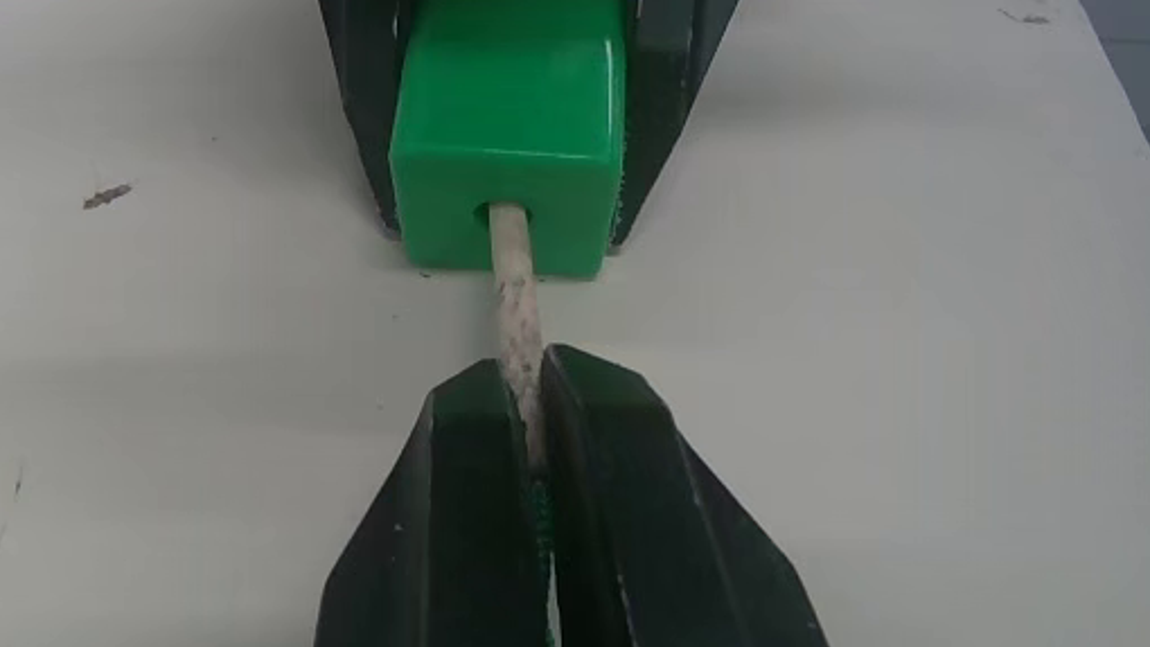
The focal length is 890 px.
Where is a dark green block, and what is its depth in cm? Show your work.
Location: (508, 127)
Opposite edges: (395, 122), (622, 136)
Apparent span = √((622 − 395)² + (136 − 122)²) = 227 px
Real span ≈ 2.7 cm
Distance = focal length × real span / apparent span = 890 × 2.7 / 227 = 10.6 cm
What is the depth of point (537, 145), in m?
0.106
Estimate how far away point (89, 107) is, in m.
0.145
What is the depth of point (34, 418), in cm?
11.7
